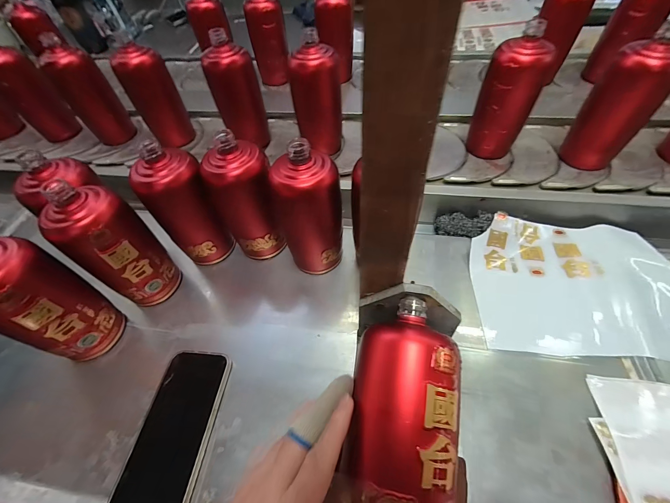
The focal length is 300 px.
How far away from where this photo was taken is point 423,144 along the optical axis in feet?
0.53

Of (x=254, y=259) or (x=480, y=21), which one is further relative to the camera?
(x=480, y=21)

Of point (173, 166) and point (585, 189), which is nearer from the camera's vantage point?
point (173, 166)

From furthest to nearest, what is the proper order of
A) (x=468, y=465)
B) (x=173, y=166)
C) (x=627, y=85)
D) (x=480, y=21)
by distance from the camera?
(x=480, y=21) → (x=627, y=85) → (x=173, y=166) → (x=468, y=465)

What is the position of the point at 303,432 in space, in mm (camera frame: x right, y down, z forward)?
(-22, 126, 206)

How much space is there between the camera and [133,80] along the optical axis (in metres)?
0.51

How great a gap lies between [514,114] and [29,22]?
3.638 feet

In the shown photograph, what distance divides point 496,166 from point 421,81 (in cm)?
44.5

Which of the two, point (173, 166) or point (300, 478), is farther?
point (173, 166)

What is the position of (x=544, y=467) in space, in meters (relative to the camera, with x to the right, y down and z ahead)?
(0.201, 0.207, 0.284)

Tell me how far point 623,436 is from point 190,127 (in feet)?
2.61

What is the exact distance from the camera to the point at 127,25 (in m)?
1.11

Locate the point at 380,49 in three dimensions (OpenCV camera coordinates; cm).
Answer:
(2.0, -8.9, 13.1)

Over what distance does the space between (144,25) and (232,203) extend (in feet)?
4.09

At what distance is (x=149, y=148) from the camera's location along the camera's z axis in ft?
1.12

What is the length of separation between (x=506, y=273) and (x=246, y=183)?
374 millimetres

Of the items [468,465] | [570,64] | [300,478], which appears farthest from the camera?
[570,64]

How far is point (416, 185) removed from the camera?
0.18 m

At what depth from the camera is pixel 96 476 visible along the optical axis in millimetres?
299

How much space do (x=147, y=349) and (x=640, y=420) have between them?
55.6 cm

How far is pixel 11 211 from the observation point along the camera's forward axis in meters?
0.56

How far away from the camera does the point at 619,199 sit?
449 millimetres

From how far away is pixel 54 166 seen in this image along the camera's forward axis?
35.7 cm
